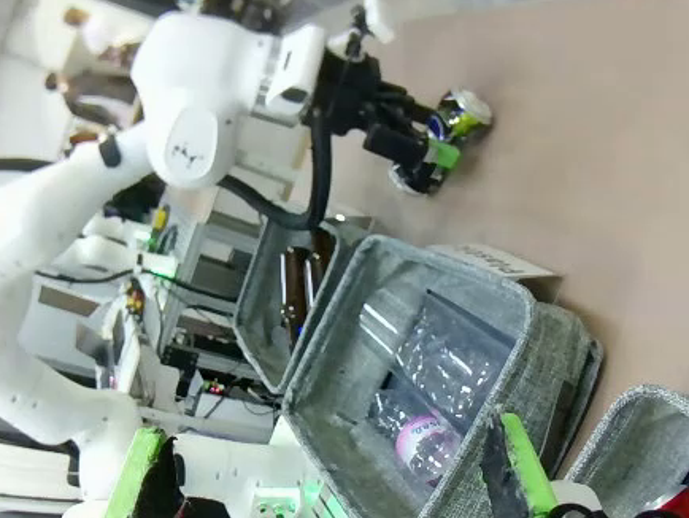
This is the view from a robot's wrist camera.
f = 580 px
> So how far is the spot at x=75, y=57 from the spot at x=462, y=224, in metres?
Straight-line distance, the spot at x=75, y=57 to the spot at x=462, y=224: 4.53 meters.
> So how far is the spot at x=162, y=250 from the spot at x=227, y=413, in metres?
Straight-line distance, the spot at x=162, y=250 to the spot at x=227, y=413: 0.78 meters.
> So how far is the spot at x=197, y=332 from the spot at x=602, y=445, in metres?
Straight-line distance, the spot at x=197, y=332 to the spot at x=602, y=445: 2.27 meters.
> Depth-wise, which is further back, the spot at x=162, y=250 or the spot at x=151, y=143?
Of the spot at x=162, y=250 and the spot at x=151, y=143, the more distant from the viewpoint is the spot at x=162, y=250.
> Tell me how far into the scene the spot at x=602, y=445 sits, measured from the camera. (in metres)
Seen from the camera, the spot at x=602, y=445 lies at a depth of 0.31 meters.
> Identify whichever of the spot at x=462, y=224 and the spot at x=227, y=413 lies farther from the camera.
Comparing the spot at x=227, y=413 and the spot at x=462, y=224, the more distant object is the spot at x=227, y=413.
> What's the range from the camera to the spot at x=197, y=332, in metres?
The depth of the spot at x=197, y=332 is 2.43 meters.
